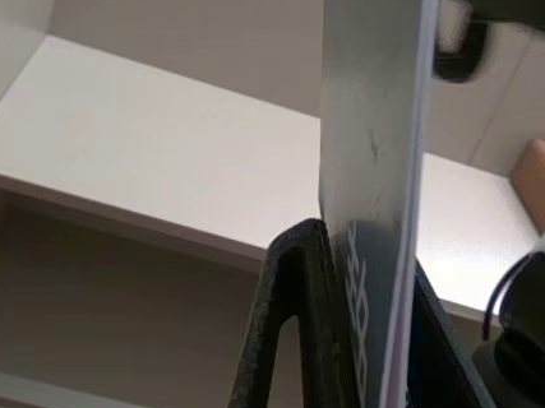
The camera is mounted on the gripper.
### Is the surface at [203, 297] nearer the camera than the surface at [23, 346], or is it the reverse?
the surface at [23, 346]

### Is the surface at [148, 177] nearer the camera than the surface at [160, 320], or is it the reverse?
the surface at [148, 177]

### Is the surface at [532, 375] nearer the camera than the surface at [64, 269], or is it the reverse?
the surface at [532, 375]

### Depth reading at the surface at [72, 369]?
1150 millimetres

